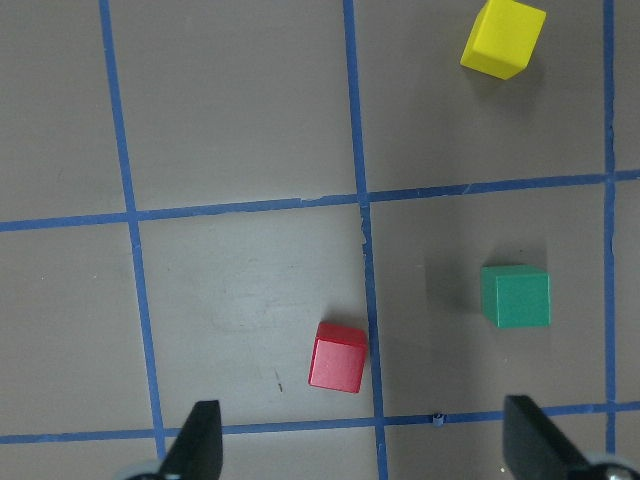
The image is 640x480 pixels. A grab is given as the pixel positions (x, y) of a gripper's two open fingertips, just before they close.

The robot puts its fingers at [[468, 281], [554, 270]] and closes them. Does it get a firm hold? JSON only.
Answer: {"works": true}

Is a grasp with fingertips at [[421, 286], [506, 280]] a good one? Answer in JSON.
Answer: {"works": false, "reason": "finger_hits_object"}

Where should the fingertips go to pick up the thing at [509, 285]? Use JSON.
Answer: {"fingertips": [[510, 253], [511, 332]]}

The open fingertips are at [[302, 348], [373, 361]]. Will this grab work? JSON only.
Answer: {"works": true}

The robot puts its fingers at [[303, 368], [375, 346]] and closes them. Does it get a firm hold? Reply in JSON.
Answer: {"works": true}

